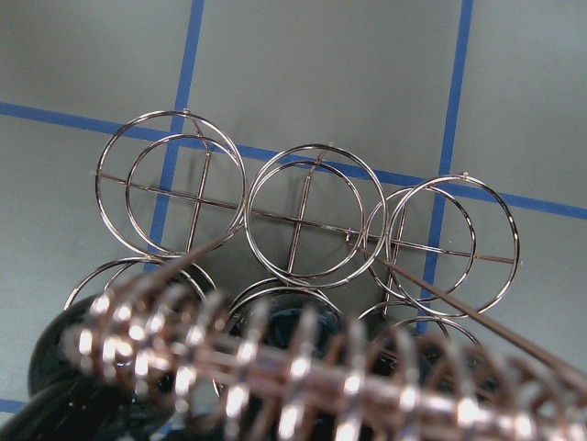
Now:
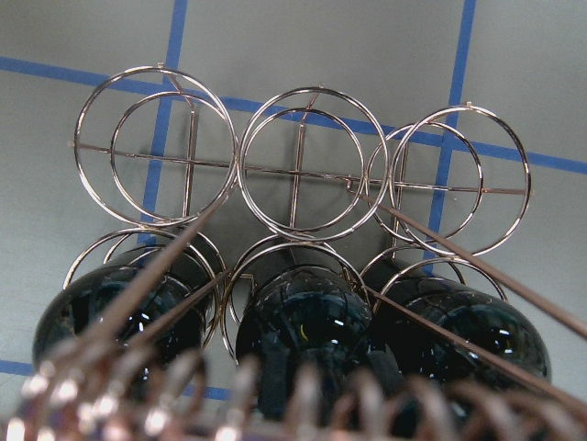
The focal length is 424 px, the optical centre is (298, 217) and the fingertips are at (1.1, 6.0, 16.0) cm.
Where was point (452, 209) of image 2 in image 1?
[445, 268]
